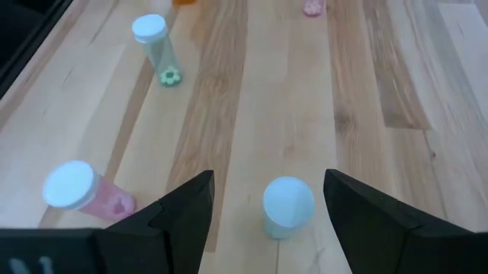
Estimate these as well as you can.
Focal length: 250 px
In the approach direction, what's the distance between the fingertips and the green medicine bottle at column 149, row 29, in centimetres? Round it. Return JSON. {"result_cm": 11}
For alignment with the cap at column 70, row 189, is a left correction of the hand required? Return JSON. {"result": true}
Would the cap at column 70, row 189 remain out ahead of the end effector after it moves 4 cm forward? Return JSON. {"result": false}
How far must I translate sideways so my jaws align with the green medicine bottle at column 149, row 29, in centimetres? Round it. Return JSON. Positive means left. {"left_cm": 9}
